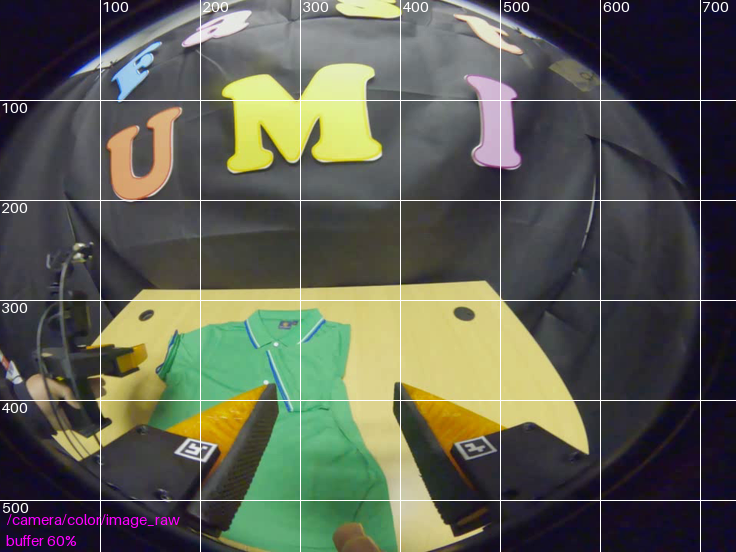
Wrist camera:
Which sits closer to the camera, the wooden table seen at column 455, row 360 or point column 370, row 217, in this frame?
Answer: The wooden table seen at column 455, row 360.
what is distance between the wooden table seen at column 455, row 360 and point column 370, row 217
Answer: About 0.385 meters.
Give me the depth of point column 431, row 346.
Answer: About 0.451 meters.
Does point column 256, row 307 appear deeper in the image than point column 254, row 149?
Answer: Yes.
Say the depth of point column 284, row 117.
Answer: About 0.411 meters.
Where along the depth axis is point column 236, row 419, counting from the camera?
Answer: About 0.084 meters.
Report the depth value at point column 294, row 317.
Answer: About 0.524 meters.
